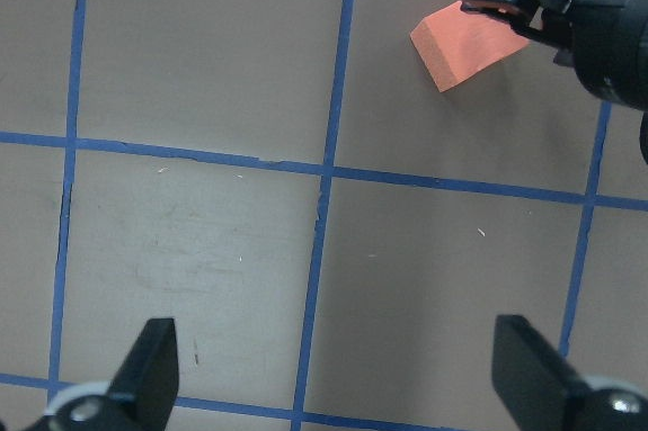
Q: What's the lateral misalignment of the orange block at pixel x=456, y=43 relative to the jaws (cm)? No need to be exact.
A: Right: 11 cm.
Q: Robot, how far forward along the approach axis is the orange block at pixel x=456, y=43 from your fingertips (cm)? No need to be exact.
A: 28 cm.
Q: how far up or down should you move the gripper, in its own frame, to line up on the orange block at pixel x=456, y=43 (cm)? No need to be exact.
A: Up: 11 cm.
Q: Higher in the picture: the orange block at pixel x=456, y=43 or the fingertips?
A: The orange block at pixel x=456, y=43.
